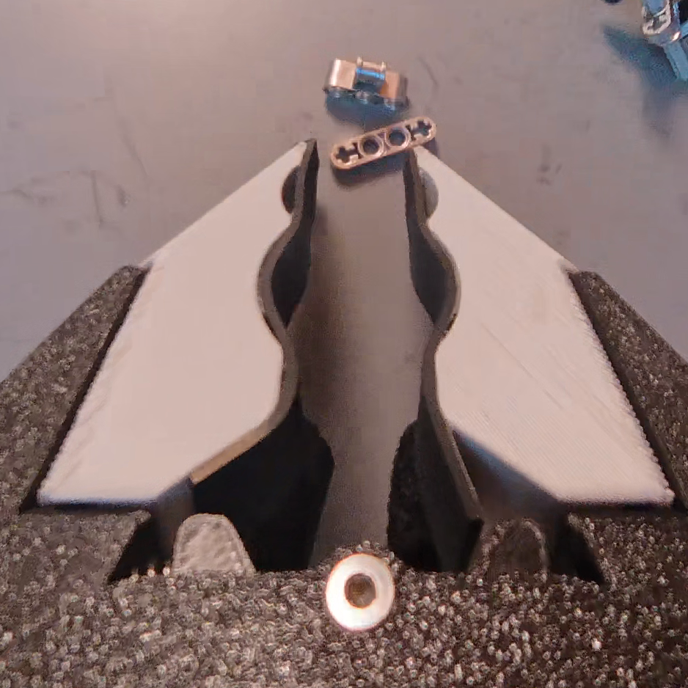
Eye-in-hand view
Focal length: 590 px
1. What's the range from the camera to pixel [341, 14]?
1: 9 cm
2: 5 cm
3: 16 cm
3
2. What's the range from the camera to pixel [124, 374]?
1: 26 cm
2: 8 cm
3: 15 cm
2
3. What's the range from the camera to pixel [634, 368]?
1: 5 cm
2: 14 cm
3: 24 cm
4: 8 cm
4
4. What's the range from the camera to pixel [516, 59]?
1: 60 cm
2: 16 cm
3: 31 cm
2
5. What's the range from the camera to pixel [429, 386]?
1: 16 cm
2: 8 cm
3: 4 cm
2
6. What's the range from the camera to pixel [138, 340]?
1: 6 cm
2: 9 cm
2
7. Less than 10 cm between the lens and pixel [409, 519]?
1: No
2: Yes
1
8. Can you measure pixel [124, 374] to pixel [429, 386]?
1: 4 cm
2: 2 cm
1
